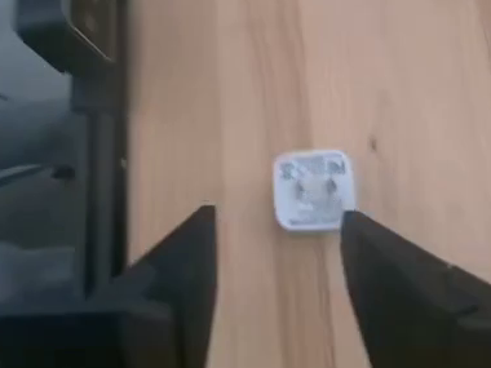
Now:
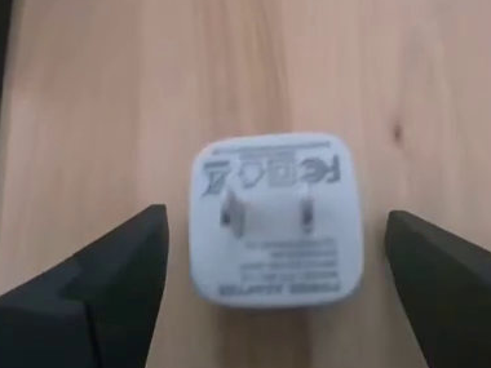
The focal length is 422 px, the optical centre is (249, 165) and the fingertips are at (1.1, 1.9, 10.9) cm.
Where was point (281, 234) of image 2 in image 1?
[318, 197]
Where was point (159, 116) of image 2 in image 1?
[233, 134]
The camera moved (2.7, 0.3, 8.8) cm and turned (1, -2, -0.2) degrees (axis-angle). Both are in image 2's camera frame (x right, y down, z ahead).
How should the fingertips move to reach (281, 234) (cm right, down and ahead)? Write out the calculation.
Same point in image 1: (318, 197)
Lens distortion: small
Without the rotation = (318, 197) rotated by (-1, 2, 0.2) degrees = (333, 205)
Parallax in x = 333 - 281 = 52 px
Pixels from centre = 333 - 249 = 84 px
Depth = (focal length × move right - pixels from centre × move ahead) / parallax = (422 × 2.7 - 84 × 8.8) / 52 = (1139.4 - 739.2) / 52 = 400.2 / 52 = 7.7 cm
Right of the camera = (x - centre x) × depth / focal length = (281 - 249) × 7.7 / 422 = 0.6 cm
Down from the camera = (y - centre y) × depth / focal length = (234 - 165) × 7.7 / 422 = 1.3 cm
From the fingertips = (right, down, depth) - fingertips = (0.6, 1.3, 7.7) - (1.1, 1.9, 10.9) = (-0.5, -0.6, -3.2) cm
Is that point where the fingertips would close? maybe
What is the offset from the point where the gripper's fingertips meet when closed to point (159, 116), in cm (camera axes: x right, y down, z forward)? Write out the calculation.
Same point in image 1: (233, 134)
Lens distortion: small
Without the rotation = (233, 134) rotated by (-1, 2, 0.2) degrees = (248, 141)
Parallax in x = 248 - 159 = 89 px
Pixels from centre = 248 - 249 = -1 px
Depth = (focal length × move right - pixels from centre × move ahead) / parallax = (422 × 2.7 - (-1) × 8.8) / 89 = (1139.4 - (-8.8)) / 89 = 1148.2 / 89 = 12.9 cm
Right of the camera = (x - centre x) × depth / focal length = (159 - 249) × 12.9 / 422 = -2.8 cm
Down from the camera = (y - centre y) × depth / focal length = (116 - 165) × 12.9 / 422 = -1.5 cm
From the fingertips = (right, down, depth) - fingertips = (-2.8, -1.5, 12.9) - (1.1, 1.9, 10.9) = (-3.9, -3.4, 2.0) cm
Is that point where the fingertips would close? no
